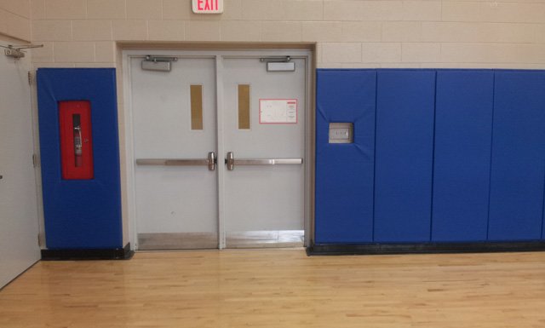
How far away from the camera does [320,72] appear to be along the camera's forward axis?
395 centimetres

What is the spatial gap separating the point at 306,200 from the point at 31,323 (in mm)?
2696

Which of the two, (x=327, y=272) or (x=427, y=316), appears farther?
(x=327, y=272)

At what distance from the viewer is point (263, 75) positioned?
4.20 m

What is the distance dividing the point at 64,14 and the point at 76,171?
1.53 meters

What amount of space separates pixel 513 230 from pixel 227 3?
3799 mm

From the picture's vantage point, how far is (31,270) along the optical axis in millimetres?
3744

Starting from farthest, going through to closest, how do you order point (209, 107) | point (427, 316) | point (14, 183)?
point (209, 107)
point (14, 183)
point (427, 316)

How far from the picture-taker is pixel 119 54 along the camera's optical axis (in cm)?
400

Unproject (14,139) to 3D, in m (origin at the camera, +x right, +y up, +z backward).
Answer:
(-2.35, 0.22, -3.57)

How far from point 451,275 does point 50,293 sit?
352 centimetres

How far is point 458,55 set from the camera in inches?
159

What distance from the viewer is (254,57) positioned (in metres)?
4.17

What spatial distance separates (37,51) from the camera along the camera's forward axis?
3807 millimetres

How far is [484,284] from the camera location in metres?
3.43

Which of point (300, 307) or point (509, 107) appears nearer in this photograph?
point (300, 307)

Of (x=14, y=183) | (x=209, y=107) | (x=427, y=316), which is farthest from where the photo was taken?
(x=209, y=107)

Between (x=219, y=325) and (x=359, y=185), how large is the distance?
2.05 m

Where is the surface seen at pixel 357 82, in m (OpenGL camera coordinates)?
(0.86, 0.83, -3.97)

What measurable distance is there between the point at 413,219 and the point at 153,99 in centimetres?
302

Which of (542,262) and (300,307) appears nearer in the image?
(300,307)

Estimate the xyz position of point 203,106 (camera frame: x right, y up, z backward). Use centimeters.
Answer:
(-74, 61, -421)

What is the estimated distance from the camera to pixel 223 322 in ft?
9.20
